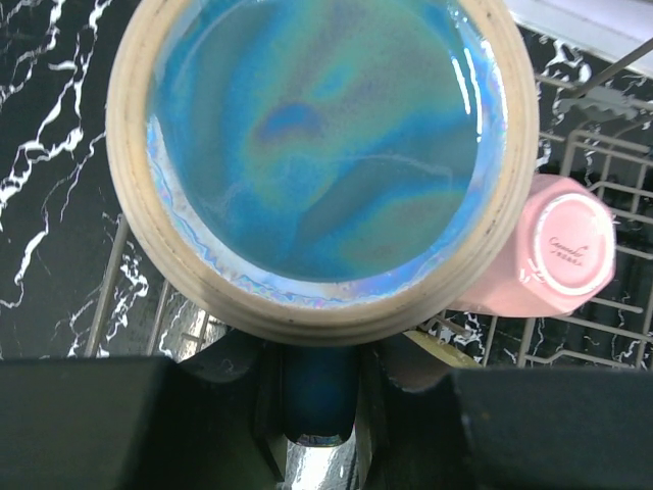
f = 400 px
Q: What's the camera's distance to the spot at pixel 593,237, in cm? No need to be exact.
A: Approx. 18 cm
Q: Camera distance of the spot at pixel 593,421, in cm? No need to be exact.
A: Approx. 3 cm
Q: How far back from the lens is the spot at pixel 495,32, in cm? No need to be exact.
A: Approx. 7 cm
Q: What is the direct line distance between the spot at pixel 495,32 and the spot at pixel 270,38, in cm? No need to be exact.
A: Approx. 4 cm
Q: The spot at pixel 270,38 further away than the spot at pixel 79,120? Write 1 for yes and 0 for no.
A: 0
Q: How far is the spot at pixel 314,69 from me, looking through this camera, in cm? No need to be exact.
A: Approx. 8 cm
